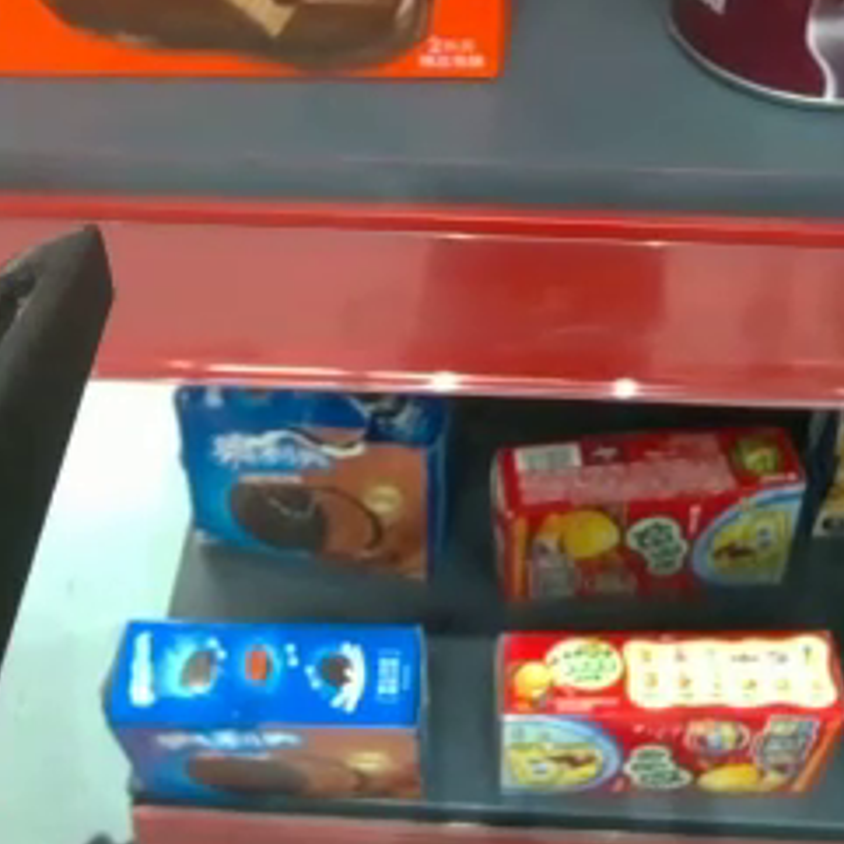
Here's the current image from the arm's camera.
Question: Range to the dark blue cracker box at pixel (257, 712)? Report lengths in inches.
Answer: 18.6 in

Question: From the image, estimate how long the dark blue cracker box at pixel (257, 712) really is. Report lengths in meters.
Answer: 0.132 m

